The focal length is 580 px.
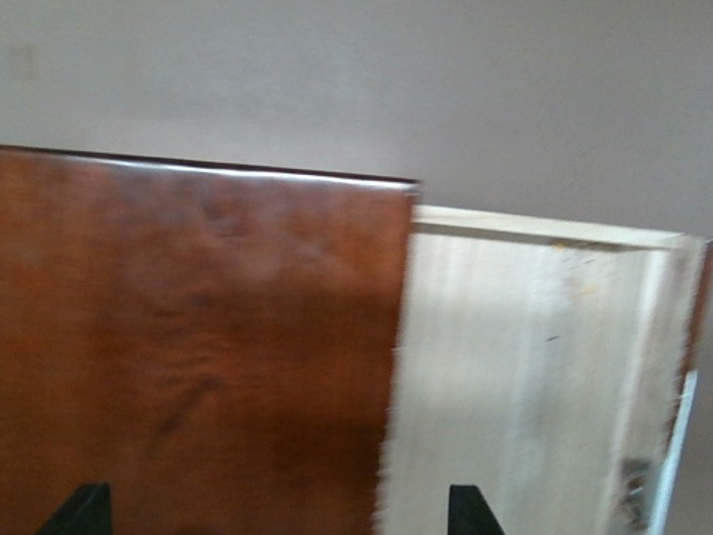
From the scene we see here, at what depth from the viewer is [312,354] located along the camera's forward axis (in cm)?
30.4

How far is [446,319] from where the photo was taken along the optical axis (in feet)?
1.32

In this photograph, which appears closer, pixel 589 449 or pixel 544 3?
pixel 589 449

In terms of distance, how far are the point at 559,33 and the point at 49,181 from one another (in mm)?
415

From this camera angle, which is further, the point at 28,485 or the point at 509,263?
the point at 509,263

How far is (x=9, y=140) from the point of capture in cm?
47.9

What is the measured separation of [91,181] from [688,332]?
1.151ft

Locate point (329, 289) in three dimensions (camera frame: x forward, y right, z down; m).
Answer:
(0.299, -0.014, 0.012)

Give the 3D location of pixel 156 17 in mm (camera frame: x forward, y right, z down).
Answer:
(472, -167, -209)

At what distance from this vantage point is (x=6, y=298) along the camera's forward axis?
0.951 ft

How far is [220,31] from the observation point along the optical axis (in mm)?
476

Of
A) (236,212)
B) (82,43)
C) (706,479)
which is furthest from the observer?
(706,479)

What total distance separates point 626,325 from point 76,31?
48.3 cm

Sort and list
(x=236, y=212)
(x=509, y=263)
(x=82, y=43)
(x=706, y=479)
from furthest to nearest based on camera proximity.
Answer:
(x=706, y=479)
(x=82, y=43)
(x=509, y=263)
(x=236, y=212)

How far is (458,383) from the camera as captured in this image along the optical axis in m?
0.41

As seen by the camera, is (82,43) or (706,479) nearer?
(82,43)

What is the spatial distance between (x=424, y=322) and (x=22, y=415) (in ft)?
0.83

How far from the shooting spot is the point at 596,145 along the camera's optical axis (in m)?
0.51

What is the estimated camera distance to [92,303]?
0.29 metres

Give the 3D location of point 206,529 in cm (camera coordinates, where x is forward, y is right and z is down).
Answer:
(31.5, -8.5, 14.9)

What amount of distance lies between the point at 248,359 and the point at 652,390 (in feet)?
0.83

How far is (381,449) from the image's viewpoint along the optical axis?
315mm

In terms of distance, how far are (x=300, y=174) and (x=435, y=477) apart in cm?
25.4
